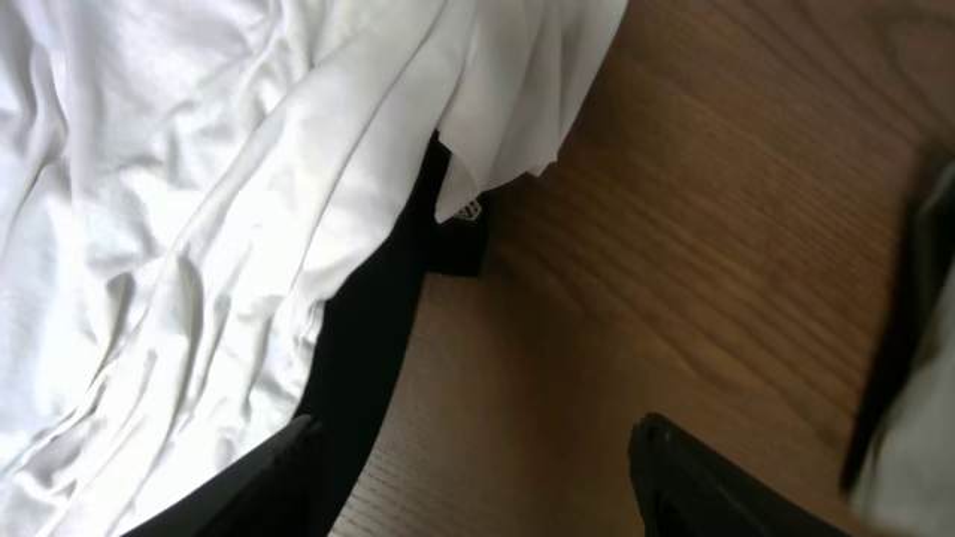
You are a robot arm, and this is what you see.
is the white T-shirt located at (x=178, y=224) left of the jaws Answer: yes
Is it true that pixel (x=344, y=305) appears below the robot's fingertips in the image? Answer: no
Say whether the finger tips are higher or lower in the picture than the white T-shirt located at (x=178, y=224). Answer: lower
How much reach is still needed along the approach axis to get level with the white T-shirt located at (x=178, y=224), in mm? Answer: approximately 120mm
